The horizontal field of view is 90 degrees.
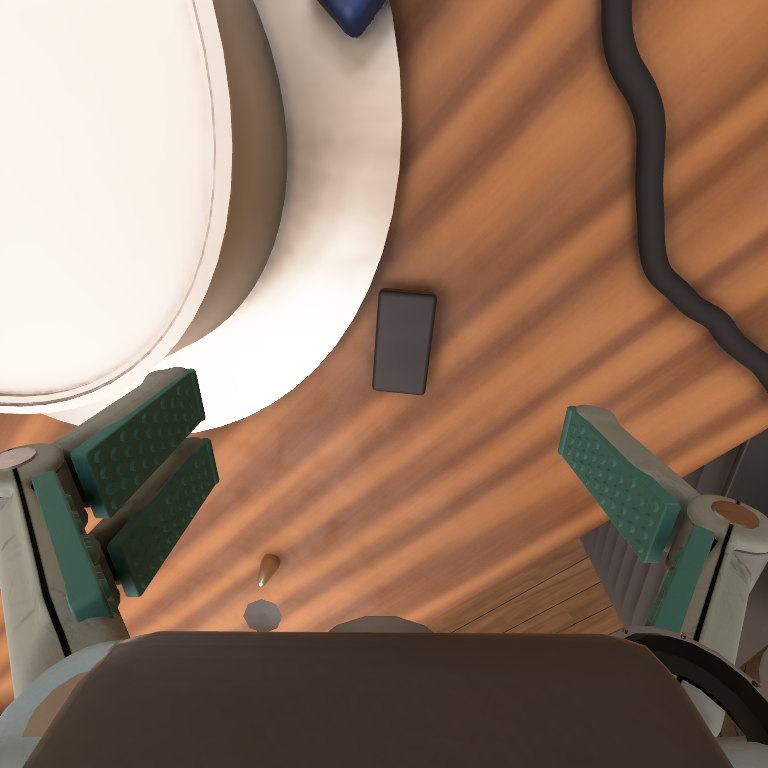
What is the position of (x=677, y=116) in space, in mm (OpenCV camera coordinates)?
(147, -134, 192)

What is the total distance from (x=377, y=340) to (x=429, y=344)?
1.26 inches

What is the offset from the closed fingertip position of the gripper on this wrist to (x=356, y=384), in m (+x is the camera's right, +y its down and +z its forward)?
(-0.019, -0.015, 0.132)

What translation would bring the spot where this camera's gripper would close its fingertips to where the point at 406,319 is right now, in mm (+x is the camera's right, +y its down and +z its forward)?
(13, -54, 98)

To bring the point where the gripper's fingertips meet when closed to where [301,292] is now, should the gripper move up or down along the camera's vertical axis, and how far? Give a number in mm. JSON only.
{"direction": "up", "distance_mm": 70}

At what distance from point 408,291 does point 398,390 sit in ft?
0.205

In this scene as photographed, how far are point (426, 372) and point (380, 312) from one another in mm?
47

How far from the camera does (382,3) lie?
172 millimetres

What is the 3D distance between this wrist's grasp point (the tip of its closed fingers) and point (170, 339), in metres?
0.107

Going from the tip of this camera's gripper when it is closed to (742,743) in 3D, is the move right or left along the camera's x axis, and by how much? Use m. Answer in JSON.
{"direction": "right", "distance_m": 0.033}

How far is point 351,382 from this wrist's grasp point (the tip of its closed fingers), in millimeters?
135

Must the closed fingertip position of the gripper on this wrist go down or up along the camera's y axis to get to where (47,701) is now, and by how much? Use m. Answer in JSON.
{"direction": "down", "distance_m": 0.016}

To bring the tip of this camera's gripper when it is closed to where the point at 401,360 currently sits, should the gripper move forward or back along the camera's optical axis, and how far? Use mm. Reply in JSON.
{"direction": "forward", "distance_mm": 108}

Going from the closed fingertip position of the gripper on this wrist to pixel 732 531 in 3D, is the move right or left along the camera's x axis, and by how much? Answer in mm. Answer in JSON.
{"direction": "right", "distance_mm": 69}

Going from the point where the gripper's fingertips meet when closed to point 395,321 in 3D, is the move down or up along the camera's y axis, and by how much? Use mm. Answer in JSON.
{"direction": "up", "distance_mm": 53}

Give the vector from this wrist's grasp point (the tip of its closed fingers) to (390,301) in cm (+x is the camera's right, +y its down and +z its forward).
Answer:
(0.4, -6.4, 9.4)

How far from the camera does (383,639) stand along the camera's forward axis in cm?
2.1

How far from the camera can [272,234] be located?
0.213 m

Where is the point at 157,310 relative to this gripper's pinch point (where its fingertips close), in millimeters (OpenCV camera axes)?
(-101, -48, 38)

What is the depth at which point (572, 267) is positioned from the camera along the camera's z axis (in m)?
0.223
